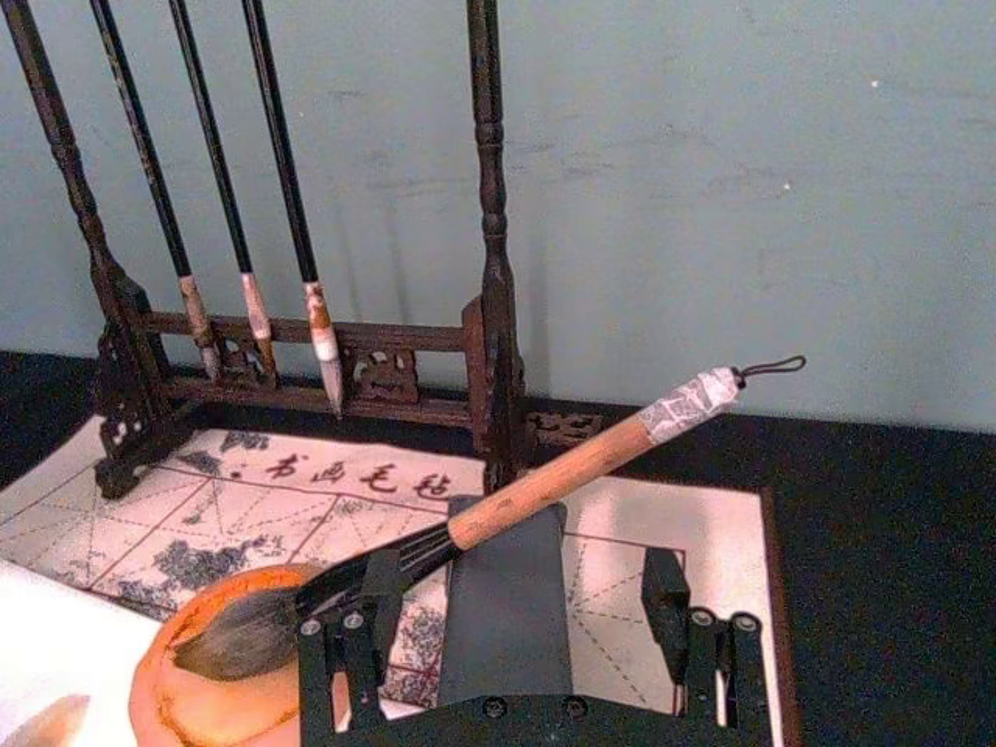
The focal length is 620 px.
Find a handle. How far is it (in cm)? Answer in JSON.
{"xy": [710, 392], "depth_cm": 19.6}
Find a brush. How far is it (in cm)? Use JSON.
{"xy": [251, 638], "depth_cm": 25.5}
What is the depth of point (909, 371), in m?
0.389
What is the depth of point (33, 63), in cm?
32.0
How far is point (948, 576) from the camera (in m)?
0.291
